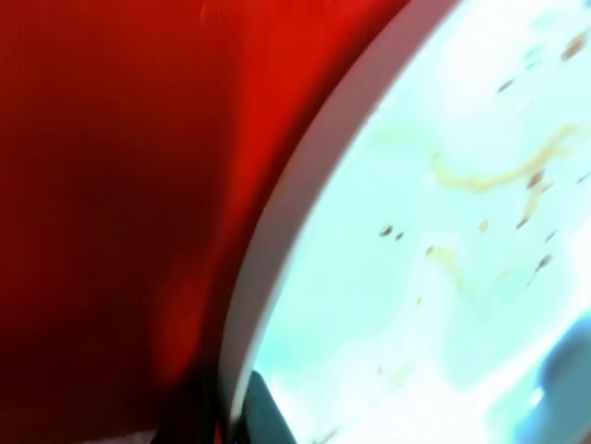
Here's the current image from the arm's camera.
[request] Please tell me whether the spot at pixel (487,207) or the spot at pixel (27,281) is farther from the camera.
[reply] the spot at pixel (487,207)
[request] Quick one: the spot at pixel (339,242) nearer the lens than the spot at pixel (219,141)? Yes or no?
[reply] no
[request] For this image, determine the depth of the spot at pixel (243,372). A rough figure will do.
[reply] 8 cm
